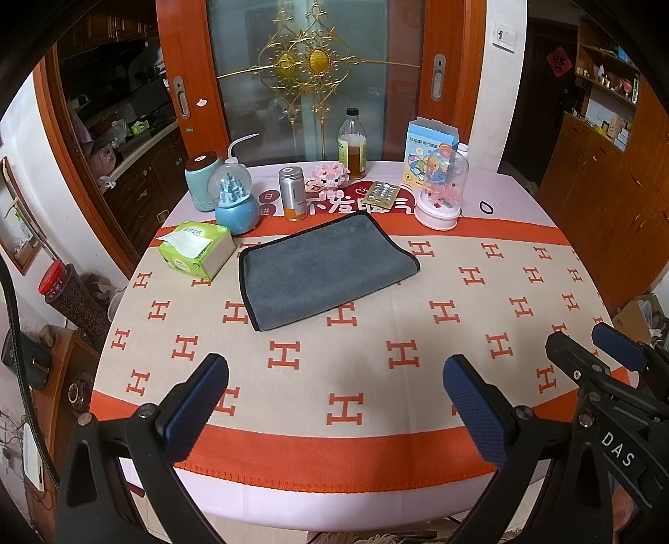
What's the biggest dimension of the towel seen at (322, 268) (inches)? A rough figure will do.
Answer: About 12 inches.
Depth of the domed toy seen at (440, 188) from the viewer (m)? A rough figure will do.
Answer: About 0.47 metres.
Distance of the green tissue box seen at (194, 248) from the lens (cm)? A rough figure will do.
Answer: About 42 centimetres.
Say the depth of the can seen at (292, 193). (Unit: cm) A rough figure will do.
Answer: About 50 centimetres.
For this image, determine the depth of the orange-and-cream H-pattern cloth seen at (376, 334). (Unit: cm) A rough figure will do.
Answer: About 38 centimetres.
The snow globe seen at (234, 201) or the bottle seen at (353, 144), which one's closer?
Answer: The snow globe.
